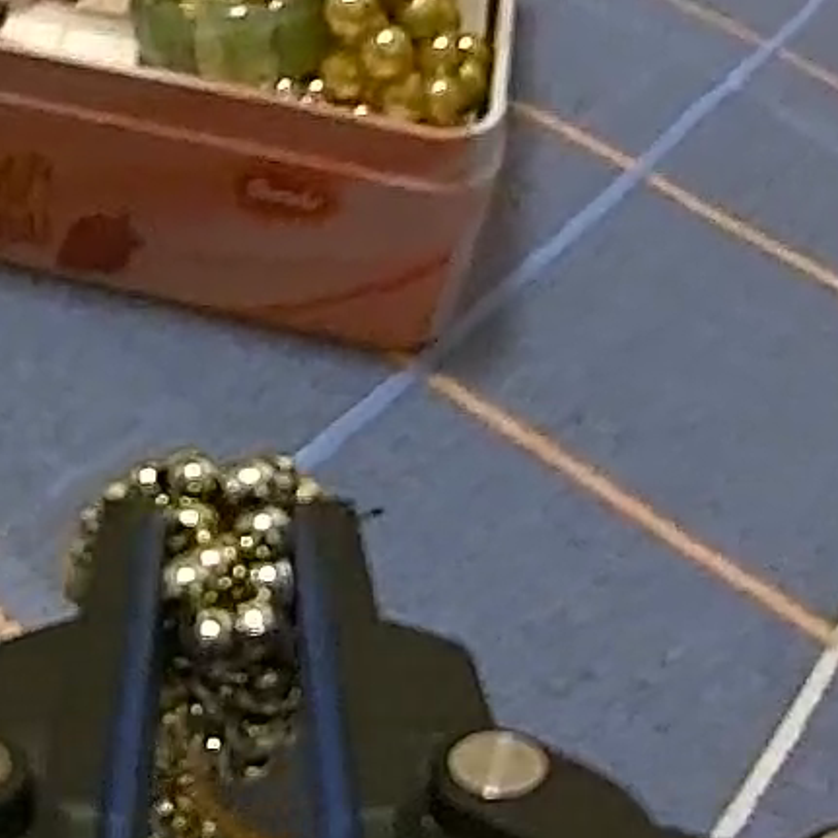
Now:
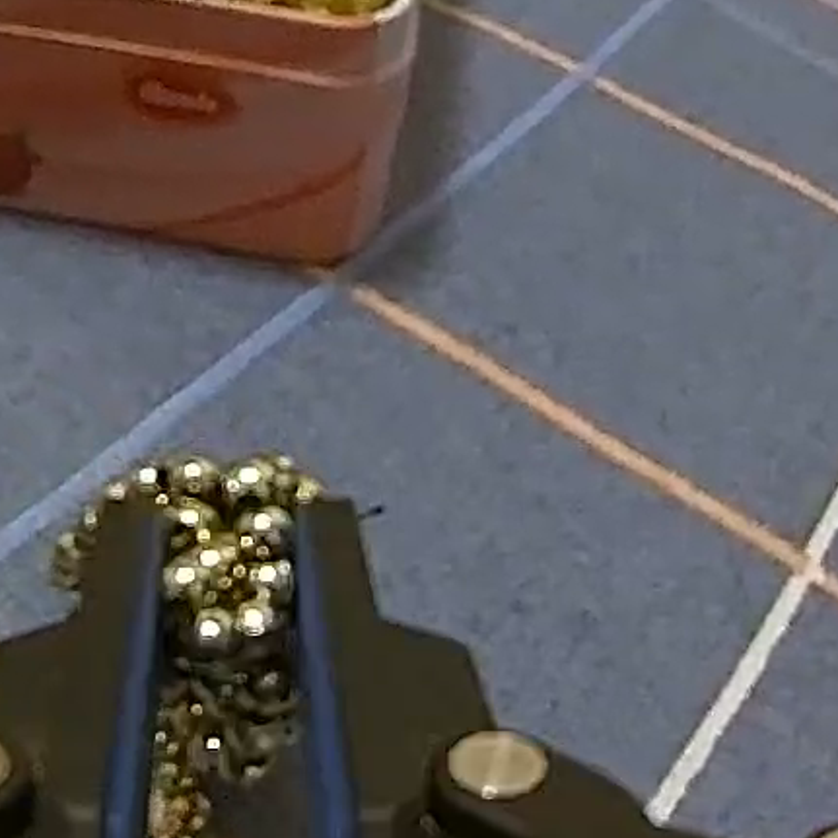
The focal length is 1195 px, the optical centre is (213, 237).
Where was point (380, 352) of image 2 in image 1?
[459, 435]
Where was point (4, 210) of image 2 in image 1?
[106, 289]
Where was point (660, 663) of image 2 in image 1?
[710, 729]
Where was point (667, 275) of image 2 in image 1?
[718, 367]
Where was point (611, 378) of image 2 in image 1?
[667, 464]
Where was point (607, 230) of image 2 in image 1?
[663, 323]
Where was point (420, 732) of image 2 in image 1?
on the gripper
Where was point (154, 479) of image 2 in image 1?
on the gripper
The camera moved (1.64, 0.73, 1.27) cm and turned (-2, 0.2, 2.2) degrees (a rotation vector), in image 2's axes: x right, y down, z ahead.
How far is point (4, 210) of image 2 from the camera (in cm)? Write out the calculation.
Match in image 1: (106, 289)
Lens distortion: small
With the camera's turn undone = (106, 289) rotated by (2, -0.2, -2.2) degrees = (103, 251)
Parallax in x = 103 − 4 = 99 px
Pixels from centre = 103 − 213 = -110 px
Depth = (focal length × move right − pixels from centre × move ahead) ÷ parallax = (1195 × 1.64 − (-110) × 1.27) ÷ 99 = (1959.8 − (-139.7)) ÷ 99 = 2099.5 ÷ 99 = 21.2 cm
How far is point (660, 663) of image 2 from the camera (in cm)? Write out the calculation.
Match in image 1: (710, 729)
Lens distortion: too large to triangulate
Estimated depth ≈ 15.4 cm
